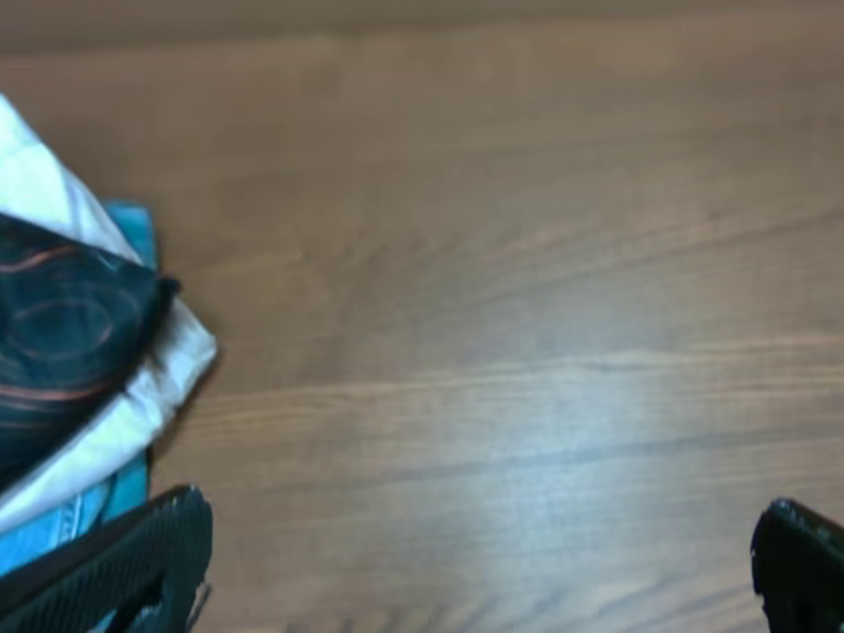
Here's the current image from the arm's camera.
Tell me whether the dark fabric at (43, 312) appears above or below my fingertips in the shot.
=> The dark fabric at (43, 312) appears above the fingertips in the shot.
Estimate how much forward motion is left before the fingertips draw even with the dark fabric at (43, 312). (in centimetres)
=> That'd be 22.4 centimetres.
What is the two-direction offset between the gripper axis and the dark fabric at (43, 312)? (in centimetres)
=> The sideways and vertical offset from the gripper's axis to the dark fabric at (43, 312) is 25.6 centimetres left and 7.0 centimetres down.
